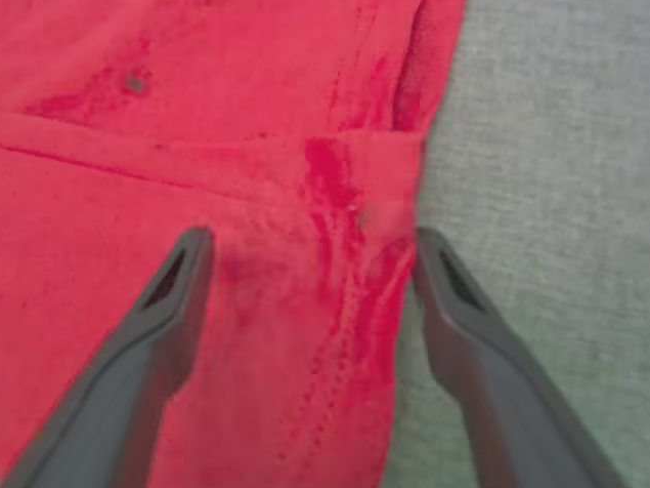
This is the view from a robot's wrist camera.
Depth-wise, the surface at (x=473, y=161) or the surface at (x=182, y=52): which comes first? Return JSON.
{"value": "surface at (x=473, y=161)"}
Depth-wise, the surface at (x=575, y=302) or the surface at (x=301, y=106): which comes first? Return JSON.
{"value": "surface at (x=575, y=302)"}
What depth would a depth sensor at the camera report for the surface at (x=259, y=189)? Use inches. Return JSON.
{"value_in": 4.8}
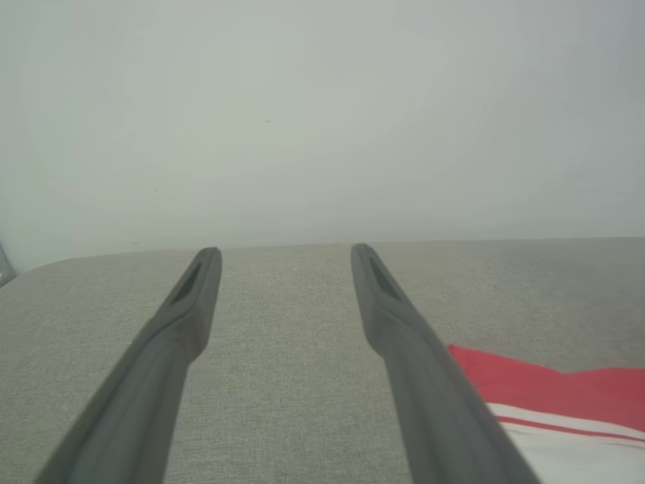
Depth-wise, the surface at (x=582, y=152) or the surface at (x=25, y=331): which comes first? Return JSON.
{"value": "surface at (x=25, y=331)"}
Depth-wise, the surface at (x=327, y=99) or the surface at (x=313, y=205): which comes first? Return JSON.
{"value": "surface at (x=327, y=99)"}
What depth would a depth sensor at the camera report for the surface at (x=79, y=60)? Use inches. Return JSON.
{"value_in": 19.0}
